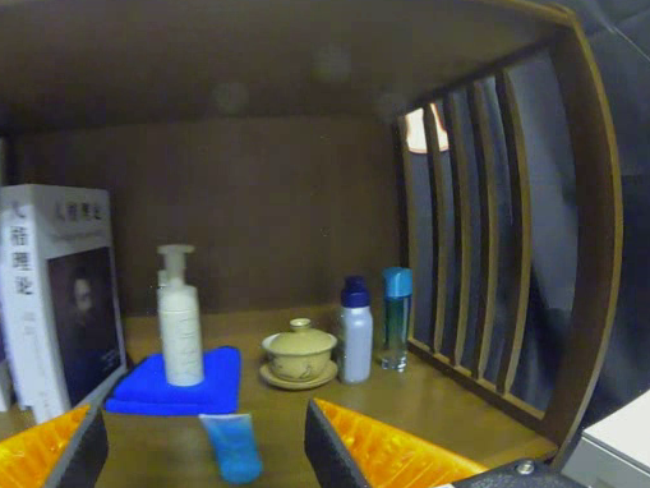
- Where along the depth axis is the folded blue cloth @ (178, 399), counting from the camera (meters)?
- 0.364 meters
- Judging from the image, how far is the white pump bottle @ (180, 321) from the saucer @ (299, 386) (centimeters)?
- 14.8 centimeters
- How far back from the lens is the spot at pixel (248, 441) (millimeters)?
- 319 millimeters
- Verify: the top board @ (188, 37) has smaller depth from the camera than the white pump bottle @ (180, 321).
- yes
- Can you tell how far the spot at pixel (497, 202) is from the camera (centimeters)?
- 37.5 centimeters
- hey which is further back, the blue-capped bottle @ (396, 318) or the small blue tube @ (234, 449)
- the blue-capped bottle
